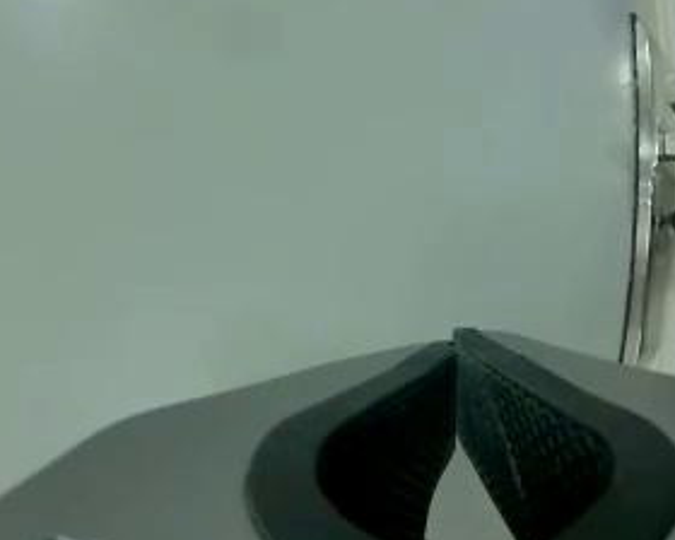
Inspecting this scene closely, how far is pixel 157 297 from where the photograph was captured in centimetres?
10.2

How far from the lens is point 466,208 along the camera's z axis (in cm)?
14.5

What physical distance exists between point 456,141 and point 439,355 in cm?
8.7

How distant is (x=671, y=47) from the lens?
23.1cm

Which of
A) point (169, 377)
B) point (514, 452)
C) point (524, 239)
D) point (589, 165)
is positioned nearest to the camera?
point (514, 452)

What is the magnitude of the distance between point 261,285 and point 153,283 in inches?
1.18

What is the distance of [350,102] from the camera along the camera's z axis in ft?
0.376

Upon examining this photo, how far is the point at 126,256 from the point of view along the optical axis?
0.319 ft

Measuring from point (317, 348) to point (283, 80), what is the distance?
0.086 meters

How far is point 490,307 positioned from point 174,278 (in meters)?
0.128

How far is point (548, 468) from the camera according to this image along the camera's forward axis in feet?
0.240

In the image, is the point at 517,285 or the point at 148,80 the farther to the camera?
the point at 517,285

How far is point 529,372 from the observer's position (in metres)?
0.084

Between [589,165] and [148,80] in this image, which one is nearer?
[148,80]

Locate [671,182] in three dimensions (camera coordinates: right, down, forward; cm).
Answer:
(31.0, -6.5, 24.2)

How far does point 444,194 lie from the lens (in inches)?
5.47

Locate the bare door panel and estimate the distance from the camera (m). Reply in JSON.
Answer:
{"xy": [157, 83], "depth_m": 0.091}

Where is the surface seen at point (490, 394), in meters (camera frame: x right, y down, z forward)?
(0.038, 0.035, 0.092)
